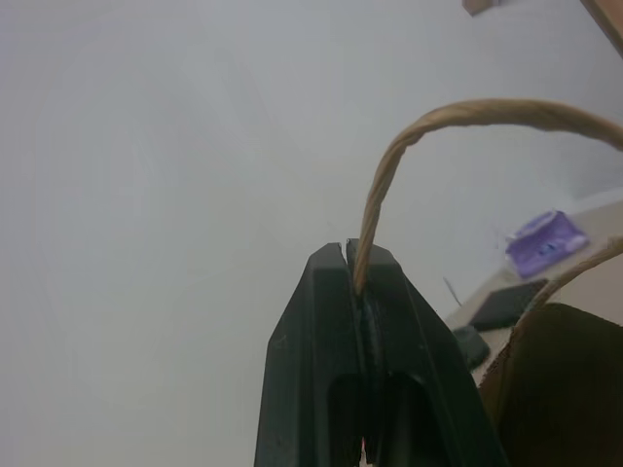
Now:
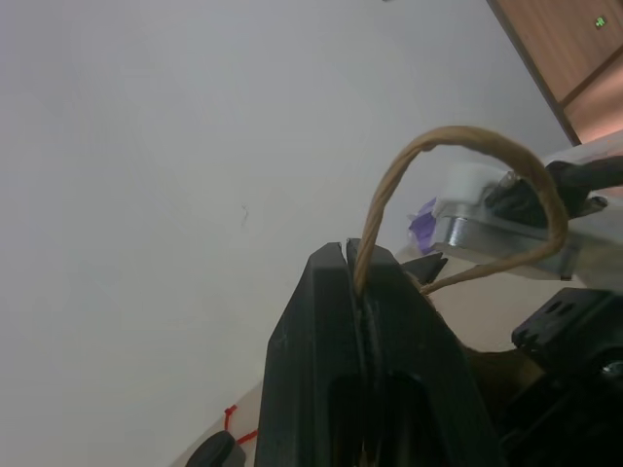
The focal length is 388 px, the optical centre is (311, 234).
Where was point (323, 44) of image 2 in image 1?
[407, 67]
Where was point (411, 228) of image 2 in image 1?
[508, 251]
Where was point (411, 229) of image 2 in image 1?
[508, 252]
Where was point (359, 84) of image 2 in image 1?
[445, 104]
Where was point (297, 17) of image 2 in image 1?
[380, 43]
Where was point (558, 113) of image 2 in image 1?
out of view
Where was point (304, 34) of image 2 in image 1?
[387, 60]
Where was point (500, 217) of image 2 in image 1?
moved
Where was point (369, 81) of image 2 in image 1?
[456, 100]
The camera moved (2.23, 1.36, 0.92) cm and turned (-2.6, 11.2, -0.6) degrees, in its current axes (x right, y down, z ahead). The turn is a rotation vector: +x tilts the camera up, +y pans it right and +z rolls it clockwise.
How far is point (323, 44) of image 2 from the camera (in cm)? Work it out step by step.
In image 1: (407, 67)
Lens distortion: small
With the camera's turn undone = (407, 67) rotated by (2.6, -11.2, 0.6) degrees = (332, 52)
Disparity in x = 332 - 323 = 9 px, too small to triangulate
Depth by eye: about 82.8 cm
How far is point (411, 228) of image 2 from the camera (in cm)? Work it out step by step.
In image 1: (508, 251)
Lens distortion: small
With the camera's turn undone = (508, 251) rotated by (2.6, -11.2, 0.6) degrees = (420, 234)
Disparity in x = 420 - 411 = 9 px, too small to triangulate
Depth by eye: about 72.4 cm
